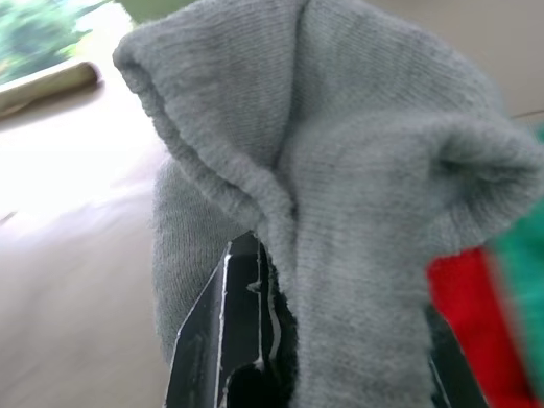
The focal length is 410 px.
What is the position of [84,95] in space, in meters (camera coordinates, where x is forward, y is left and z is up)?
(0.541, 0.258, 0.148)

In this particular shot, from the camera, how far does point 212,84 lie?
0.221ft

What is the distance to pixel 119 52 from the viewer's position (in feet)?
0.206

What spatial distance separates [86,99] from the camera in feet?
1.737

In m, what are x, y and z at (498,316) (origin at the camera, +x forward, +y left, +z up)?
(0.154, -0.085, -0.042)

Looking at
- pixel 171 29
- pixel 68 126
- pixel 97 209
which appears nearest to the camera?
pixel 171 29

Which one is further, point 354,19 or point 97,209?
point 97,209

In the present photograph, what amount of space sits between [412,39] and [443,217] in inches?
1.17

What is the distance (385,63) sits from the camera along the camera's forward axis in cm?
6.9

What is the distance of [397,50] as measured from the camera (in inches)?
2.68

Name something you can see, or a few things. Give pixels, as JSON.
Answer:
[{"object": "socks", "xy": [345, 185]}]

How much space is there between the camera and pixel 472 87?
63 mm

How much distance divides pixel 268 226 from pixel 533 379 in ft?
0.415

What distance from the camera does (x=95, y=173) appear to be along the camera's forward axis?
0.386m

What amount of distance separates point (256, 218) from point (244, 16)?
3.6 cm

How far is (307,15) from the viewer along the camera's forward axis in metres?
0.075

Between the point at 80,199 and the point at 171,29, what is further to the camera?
the point at 80,199

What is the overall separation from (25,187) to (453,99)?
0.468 m
